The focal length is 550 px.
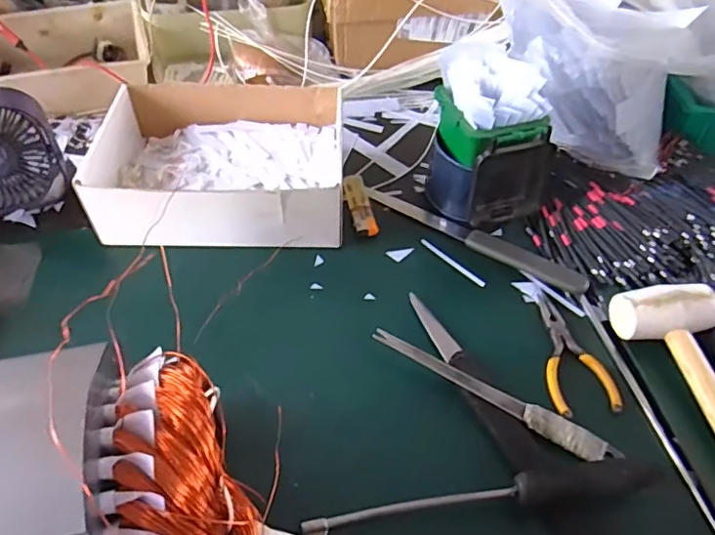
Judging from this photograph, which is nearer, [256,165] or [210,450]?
[210,450]

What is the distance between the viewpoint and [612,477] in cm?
38.4

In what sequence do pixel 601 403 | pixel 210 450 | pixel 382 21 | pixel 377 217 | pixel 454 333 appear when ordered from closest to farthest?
pixel 210 450 → pixel 601 403 → pixel 454 333 → pixel 377 217 → pixel 382 21

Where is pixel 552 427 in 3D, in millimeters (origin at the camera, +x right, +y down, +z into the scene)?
(152, 125, 427)

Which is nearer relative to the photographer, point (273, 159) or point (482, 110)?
point (482, 110)

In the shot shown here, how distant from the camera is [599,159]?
599 millimetres

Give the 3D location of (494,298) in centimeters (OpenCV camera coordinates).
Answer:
(13.2, 3.0, 52.7)

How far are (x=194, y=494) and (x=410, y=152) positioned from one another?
0.500 metres

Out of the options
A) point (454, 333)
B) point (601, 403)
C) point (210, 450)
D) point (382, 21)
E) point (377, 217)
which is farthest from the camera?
point (382, 21)

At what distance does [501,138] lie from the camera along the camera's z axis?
484mm

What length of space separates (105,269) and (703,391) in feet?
1.784

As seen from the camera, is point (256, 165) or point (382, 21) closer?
point (256, 165)

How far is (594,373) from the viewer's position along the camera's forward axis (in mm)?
472

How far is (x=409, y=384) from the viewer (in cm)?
45.6

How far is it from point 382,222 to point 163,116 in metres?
0.282

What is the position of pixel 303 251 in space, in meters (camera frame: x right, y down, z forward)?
(-0.055, -0.016, 0.551)

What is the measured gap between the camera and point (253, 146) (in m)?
0.600

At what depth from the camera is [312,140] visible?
2.041ft

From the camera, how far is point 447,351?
1.553 ft

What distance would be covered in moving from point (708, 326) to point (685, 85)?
0.314 meters

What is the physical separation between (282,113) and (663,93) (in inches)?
17.09

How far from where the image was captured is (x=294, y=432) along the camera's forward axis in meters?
0.423

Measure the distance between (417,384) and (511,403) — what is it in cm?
7.6
